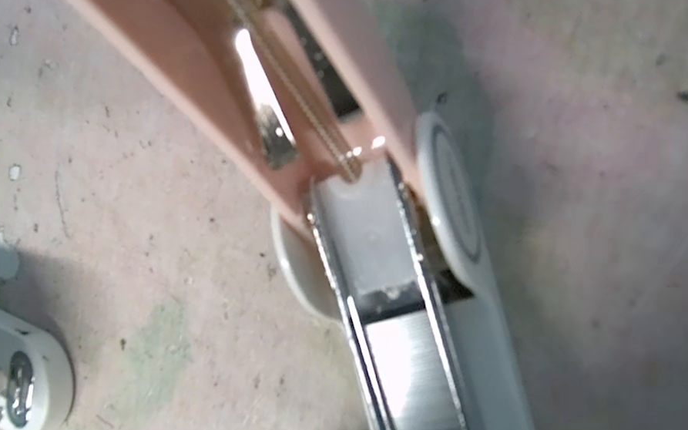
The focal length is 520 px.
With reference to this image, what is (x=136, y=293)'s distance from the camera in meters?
0.128

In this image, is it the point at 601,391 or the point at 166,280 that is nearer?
the point at 601,391

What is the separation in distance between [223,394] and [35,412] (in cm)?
5.8

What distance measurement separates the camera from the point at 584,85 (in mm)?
88

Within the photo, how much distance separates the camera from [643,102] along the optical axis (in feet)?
0.278

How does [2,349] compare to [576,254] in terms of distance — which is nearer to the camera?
[576,254]

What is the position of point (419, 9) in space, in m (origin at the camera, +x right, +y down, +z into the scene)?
(0.014, -0.035, 0.100)

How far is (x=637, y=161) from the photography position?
3.34 inches

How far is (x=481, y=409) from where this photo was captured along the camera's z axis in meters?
0.086

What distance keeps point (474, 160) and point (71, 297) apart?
111 millimetres

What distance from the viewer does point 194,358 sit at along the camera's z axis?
120 millimetres

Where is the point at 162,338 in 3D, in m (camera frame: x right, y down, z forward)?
(-0.045, 0.029, 0.124)

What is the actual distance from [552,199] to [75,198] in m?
0.118

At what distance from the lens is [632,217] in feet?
0.279

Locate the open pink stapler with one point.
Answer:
[372, 226]

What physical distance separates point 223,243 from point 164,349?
31mm

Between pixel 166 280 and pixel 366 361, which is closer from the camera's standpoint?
pixel 366 361

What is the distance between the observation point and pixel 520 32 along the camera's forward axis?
9.3 cm
